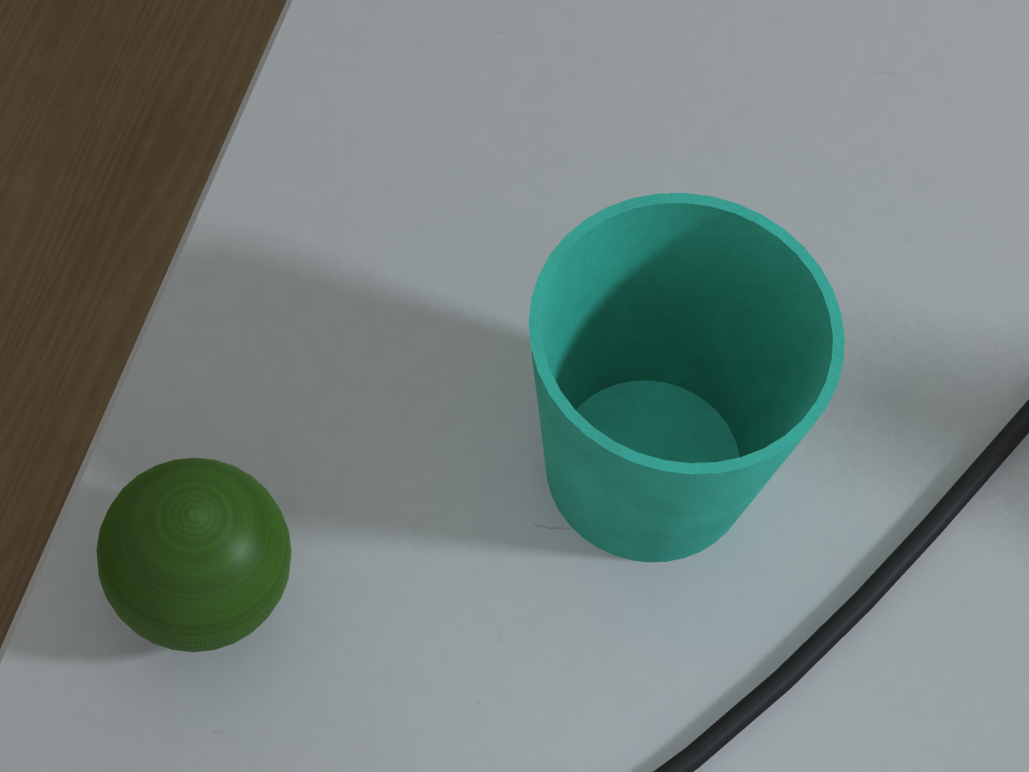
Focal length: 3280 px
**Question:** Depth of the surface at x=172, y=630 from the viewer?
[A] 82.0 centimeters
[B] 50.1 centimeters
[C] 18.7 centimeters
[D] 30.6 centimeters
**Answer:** A

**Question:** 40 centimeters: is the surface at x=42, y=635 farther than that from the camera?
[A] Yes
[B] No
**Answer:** A

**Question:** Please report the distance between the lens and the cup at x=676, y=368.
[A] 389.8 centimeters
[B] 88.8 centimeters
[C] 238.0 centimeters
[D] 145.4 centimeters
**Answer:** B

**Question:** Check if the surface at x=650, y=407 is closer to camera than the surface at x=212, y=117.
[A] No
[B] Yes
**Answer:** B

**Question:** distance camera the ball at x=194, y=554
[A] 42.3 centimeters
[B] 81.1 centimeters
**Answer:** B

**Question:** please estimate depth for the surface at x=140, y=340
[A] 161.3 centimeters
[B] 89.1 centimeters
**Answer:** B

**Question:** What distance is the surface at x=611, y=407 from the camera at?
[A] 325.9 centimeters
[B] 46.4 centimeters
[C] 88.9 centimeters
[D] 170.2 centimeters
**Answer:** C

